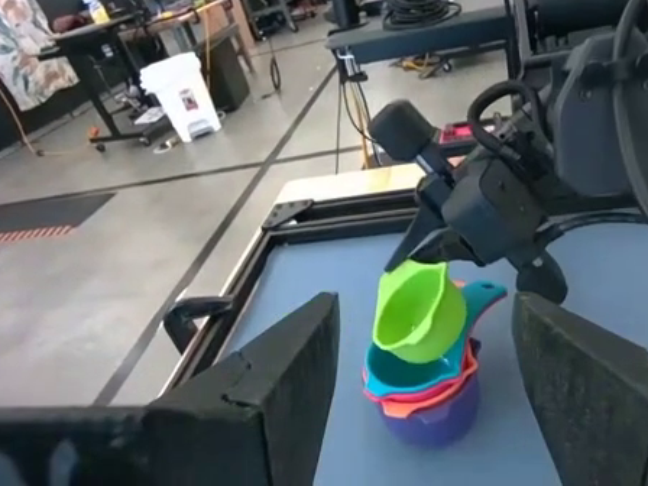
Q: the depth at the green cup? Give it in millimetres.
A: 299 mm
